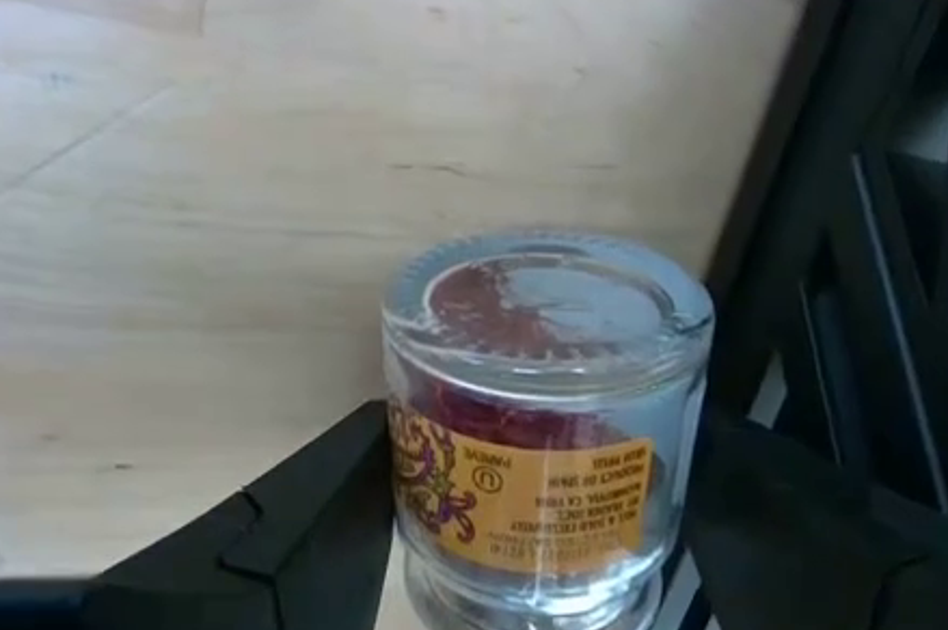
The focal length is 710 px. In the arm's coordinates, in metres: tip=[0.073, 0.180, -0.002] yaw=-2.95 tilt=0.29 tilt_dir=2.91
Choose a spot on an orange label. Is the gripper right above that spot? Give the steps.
Orange label: pixel (534, 512)
Going straight down, the gripper lands at: (548, 437)
Offset right in the image ~ -0.013 m
Offset up in the image ~ 0.013 m, after correcting for the viewing angle (in raw pixels, the point is below the landing spot)
Image right, in the arm's axes = (cos(yaw), sin(yaw)) = (cos(-2.95), sin(-2.95)) = (-0.982, -0.190)
Image up, in the arm's axes = (-sin(yaw), cos(yaw)) = (0.190, -0.982)
Move = offset right * image right + offset up * image up = -0.013 * (-0.982, -0.190) + 0.013 * (0.190, -0.982) = (0.015, -0.010) m
Goal = tip + move = (0.073, 0.180) + (0.015, -0.010) = (0.088, 0.170) m
Length of the move = sqrt(0.015**2 + (-0.010)**2) = 0.018 m
Lined up (within 0.02 m)? 0.018 < 0.02, so yes
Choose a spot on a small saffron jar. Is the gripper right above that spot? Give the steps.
Small saffron jar: pixel (549, 324)
Going straight down, the gripper lands at: (548, 437)
Offset right in the image ~ -0.008 m
Offset up in the image ~ 0.030 m
Image right, in the arm's axes = (cos(yaw), sin(yaw)) = (cos(-2.95), sin(-2.95)) = (-0.982, -0.190)
Image up, in the arm's axes = (-sin(yaw), cos(yaw)) = (0.190, -0.982)
Move = offset right * image right + offset up * image up = -0.008 * (-0.982, -0.190) + 0.030 * (0.190, -0.982) = (0.014, -0.028) m
Goal = tip + move = (0.073, 0.180) + (0.014, -0.028) = (0.087, 0.152) m
Length of the move = sqrt(0.014**2 + (-0.028)**2) = 0.031 m
Lined up (within 0.02 m)? 0.031 >= 0.02, so no
